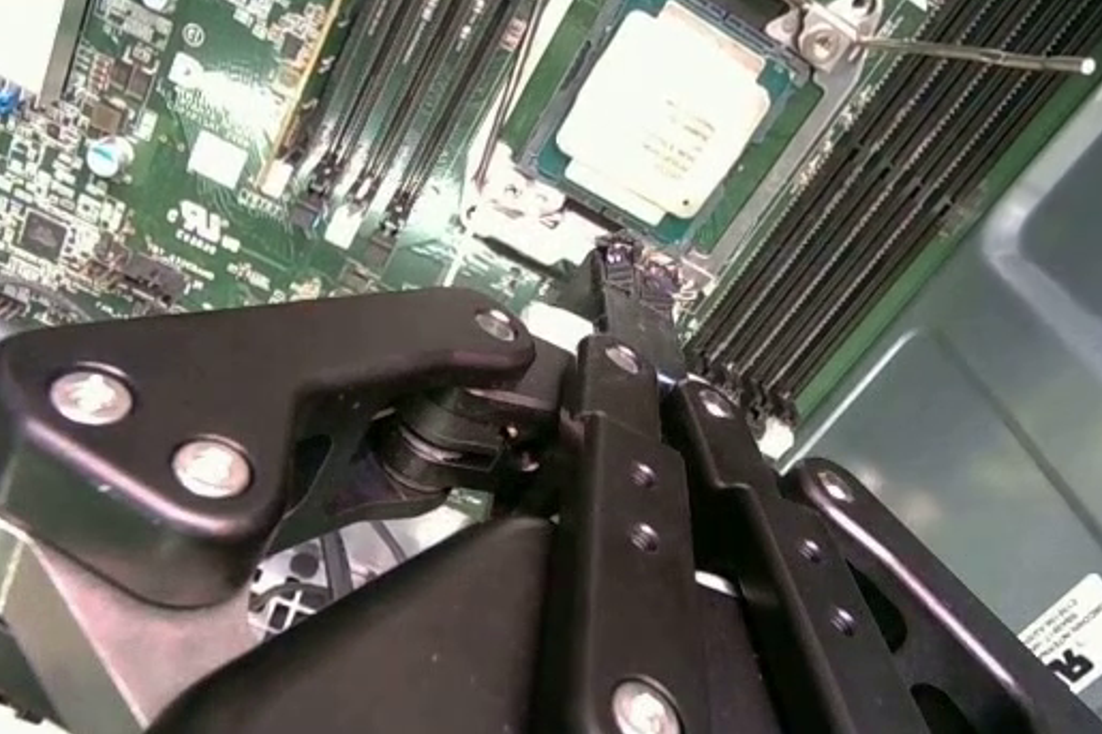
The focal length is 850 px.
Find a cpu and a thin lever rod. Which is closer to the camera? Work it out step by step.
Cpu: at (666, 114), depth ≈ 20.7 cm
Thin lever rod: at (987, 56), depth ≈ 15.7 cm
Comparison: 15.7 < 20.7
Closer to the camera: thin lever rod
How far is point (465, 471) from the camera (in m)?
0.115
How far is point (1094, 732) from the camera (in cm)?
9.5
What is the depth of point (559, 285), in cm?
24.0
